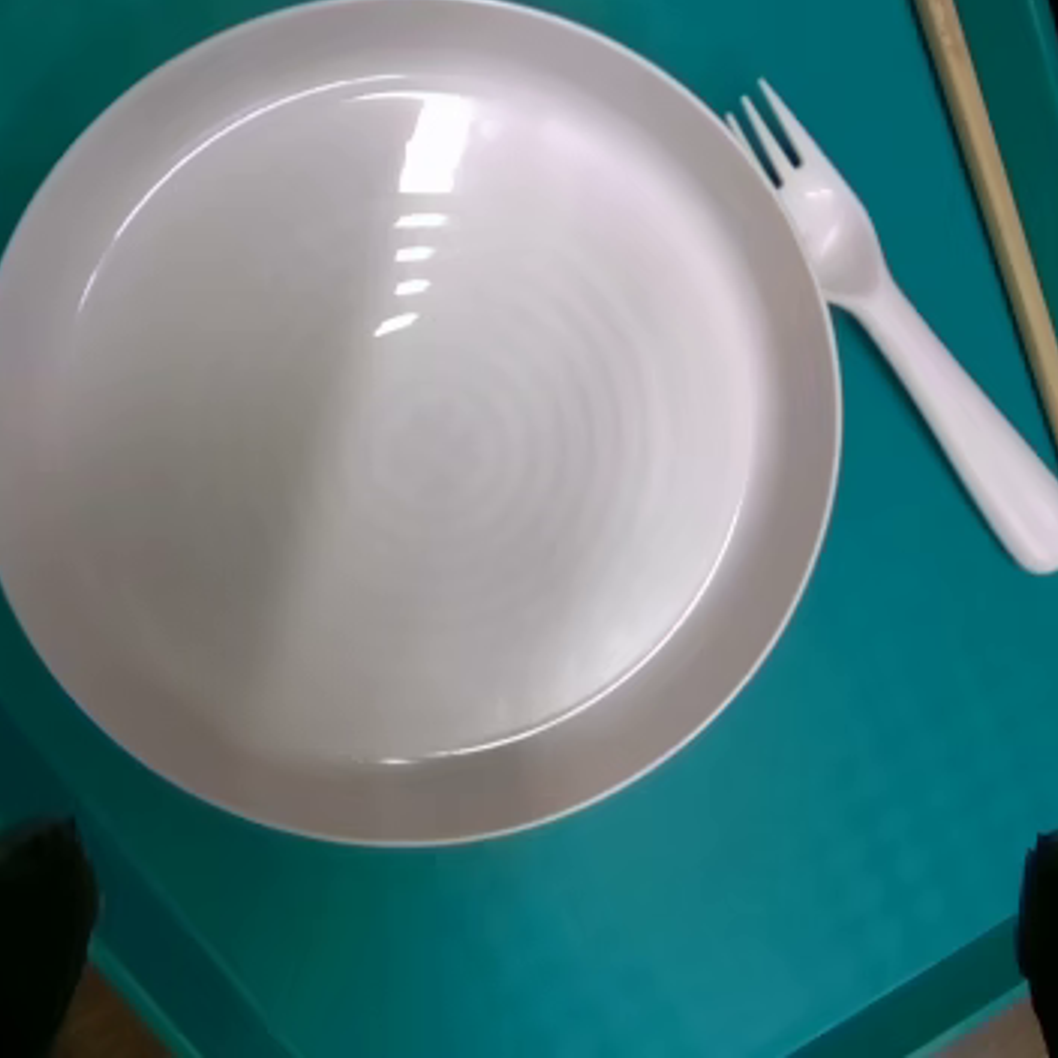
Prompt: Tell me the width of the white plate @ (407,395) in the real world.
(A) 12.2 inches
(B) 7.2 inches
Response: B

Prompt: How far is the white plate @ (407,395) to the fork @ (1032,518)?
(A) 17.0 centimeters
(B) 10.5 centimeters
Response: A

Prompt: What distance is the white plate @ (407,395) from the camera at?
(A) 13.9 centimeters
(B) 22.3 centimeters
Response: B

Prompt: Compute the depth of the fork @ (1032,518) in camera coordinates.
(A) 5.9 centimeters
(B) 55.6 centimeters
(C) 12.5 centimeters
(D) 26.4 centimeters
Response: D

